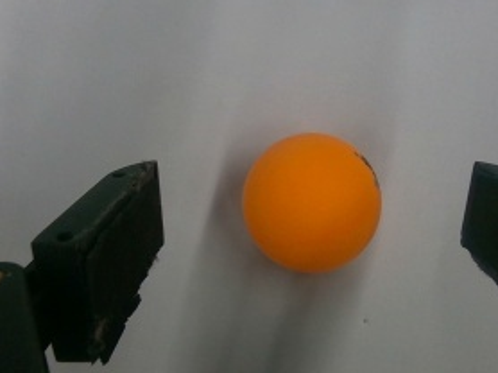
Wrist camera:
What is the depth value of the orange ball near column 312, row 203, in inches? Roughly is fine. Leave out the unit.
4
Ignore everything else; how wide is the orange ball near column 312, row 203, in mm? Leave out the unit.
38
